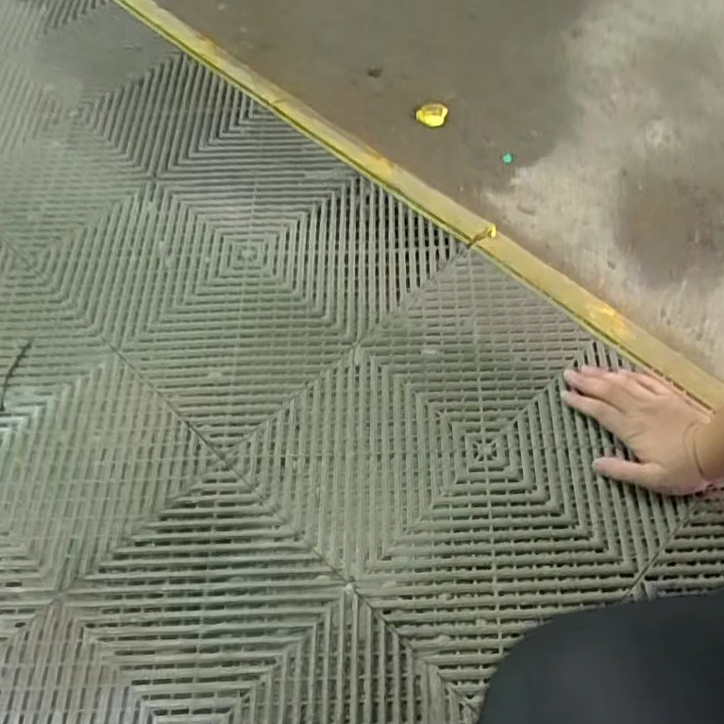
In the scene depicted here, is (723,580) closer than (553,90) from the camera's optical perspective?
Yes

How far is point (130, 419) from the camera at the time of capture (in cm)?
73.2

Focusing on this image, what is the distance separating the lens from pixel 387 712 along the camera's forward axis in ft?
1.795

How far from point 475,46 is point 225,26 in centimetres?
44.1

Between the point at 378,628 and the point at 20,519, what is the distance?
0.393 m

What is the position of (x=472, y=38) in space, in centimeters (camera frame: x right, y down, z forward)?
(19.1, -54.0, 108.7)

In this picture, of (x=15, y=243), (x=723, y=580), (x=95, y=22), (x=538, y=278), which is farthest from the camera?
(x=95, y=22)

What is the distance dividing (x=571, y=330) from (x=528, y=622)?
0.349m

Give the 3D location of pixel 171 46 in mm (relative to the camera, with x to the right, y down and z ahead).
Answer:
(-305, -509, 1107)

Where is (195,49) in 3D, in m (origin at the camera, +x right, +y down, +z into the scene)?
(-0.266, -0.507, 1.106)

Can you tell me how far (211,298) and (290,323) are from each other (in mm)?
108

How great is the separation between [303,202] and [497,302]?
1.014ft

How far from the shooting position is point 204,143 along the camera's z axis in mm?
971

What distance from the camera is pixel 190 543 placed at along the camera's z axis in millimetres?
647

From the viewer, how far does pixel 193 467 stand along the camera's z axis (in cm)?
69.1

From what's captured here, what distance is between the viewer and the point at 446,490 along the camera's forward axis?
65.1cm

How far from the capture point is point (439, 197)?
87.3cm

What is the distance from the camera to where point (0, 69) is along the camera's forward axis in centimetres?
107.0

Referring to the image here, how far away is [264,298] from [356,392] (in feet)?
0.580

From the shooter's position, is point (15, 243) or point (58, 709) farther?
point (15, 243)

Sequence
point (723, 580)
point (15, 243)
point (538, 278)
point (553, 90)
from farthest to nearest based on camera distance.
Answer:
point (553, 90)
point (15, 243)
point (538, 278)
point (723, 580)

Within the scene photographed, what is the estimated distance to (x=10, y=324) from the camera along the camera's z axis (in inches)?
32.07

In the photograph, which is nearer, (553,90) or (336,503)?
(336,503)
